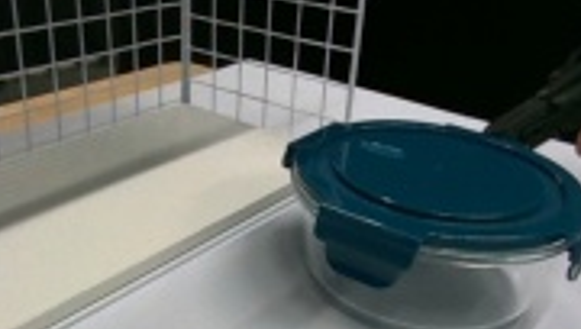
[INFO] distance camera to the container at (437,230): 31.9cm
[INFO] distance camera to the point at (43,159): 46.1cm
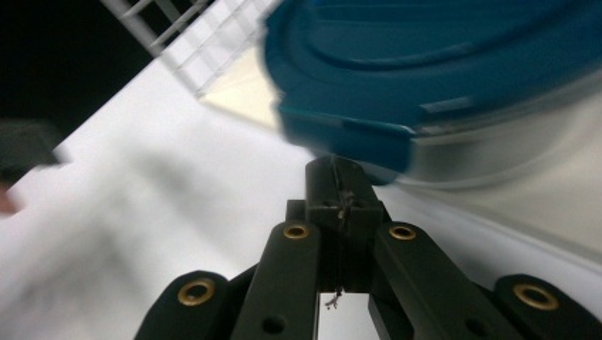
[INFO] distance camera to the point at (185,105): 31.5cm
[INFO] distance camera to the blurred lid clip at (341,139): 10.0cm
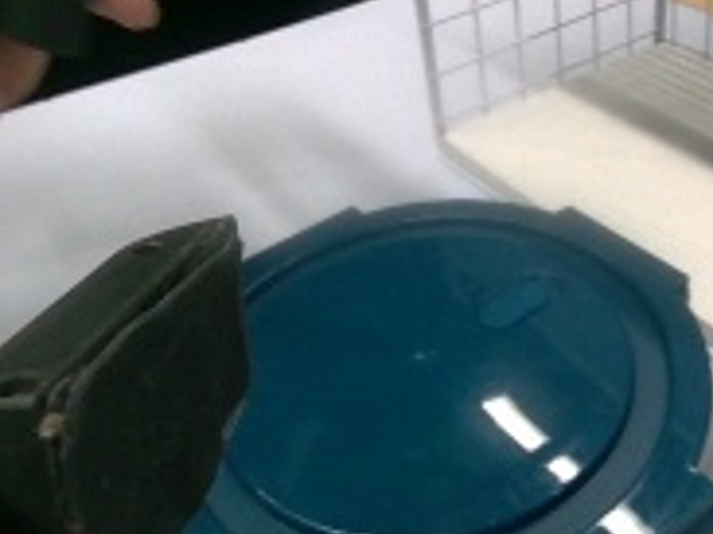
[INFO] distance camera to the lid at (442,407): 20.9cm
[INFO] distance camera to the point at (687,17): 48.2cm
